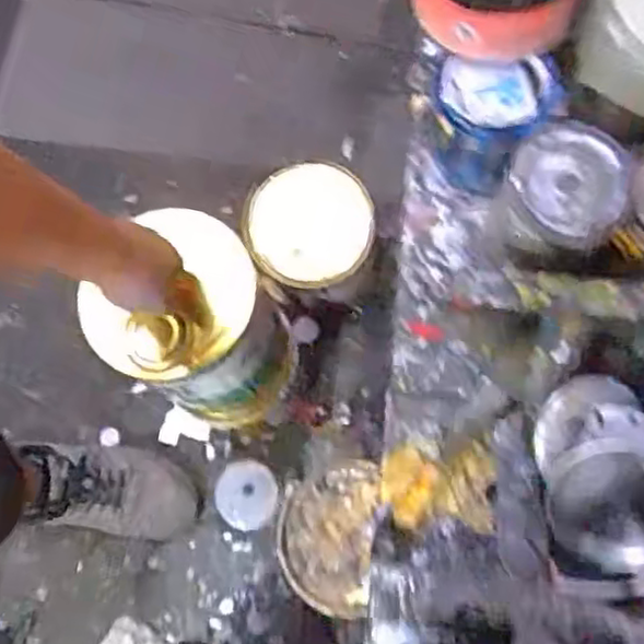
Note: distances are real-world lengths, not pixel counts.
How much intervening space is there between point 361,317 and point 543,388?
61.8cm

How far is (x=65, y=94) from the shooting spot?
129.7cm

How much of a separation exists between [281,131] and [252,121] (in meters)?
0.05

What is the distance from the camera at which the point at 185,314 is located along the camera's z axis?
27.35 inches

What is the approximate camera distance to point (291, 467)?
104.9 cm

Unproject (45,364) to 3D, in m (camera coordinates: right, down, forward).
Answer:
(-0.412, 0.063, 1.141)

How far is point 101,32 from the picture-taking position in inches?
50.45

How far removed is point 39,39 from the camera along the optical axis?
1.28 meters

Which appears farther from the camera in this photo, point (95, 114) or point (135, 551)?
point (95, 114)

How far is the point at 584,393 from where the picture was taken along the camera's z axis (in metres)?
0.47

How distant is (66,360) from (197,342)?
51.9 centimetres

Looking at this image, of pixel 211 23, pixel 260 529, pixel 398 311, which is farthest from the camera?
pixel 211 23

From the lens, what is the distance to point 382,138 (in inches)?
45.05

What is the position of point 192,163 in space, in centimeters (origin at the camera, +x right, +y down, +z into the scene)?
(-20.7, -25.5, 120.2)

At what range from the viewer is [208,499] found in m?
1.05

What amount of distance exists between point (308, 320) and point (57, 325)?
0.37 m

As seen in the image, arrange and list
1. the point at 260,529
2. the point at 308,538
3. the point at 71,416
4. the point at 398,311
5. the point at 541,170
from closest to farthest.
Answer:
the point at 541,170, the point at 398,311, the point at 308,538, the point at 260,529, the point at 71,416

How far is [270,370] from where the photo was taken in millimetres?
888

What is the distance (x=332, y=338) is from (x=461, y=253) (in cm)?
58.7

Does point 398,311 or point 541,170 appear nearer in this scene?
point 541,170

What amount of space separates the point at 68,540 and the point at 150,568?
0.12 meters

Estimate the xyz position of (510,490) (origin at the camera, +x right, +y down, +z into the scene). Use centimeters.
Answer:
(11.9, 10.6, 47.6)
